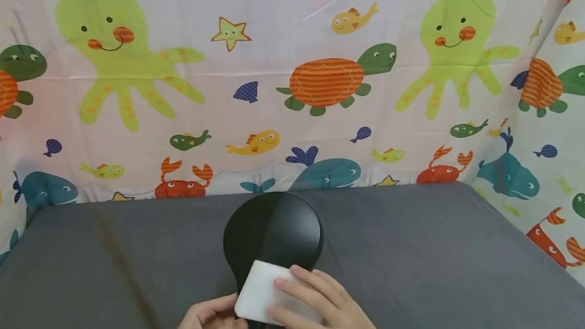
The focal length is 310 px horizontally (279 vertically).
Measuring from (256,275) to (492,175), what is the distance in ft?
2.78

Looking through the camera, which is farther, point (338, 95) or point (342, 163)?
point (342, 163)

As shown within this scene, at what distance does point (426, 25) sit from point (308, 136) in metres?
0.32

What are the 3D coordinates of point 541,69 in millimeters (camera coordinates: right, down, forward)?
(526, -226, 693)

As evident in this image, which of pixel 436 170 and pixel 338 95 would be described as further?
pixel 436 170

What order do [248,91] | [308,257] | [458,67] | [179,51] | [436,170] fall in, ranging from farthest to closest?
1. [436,170]
2. [458,67]
3. [248,91]
4. [179,51]
5. [308,257]

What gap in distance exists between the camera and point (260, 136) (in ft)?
2.14

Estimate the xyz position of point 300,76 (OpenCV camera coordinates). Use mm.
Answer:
(16, -185, 578)

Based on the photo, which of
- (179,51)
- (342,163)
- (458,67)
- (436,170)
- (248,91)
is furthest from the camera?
(436,170)

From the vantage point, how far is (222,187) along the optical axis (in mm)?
719

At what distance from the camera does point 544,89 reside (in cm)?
68.9

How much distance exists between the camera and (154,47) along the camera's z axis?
1.610ft

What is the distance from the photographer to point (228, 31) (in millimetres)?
494

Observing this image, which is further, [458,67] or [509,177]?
[509,177]

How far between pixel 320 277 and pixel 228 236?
129 mm

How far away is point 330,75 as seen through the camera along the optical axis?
590mm

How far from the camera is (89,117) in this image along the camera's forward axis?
55.3cm

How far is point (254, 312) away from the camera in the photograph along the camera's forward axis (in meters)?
0.33

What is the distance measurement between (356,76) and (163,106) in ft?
1.24

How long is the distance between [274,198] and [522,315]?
0.45 m

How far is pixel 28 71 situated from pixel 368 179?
0.74 meters

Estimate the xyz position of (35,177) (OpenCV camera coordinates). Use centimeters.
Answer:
(-53.7, 3.2, 61.3)

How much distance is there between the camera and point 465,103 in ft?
2.28
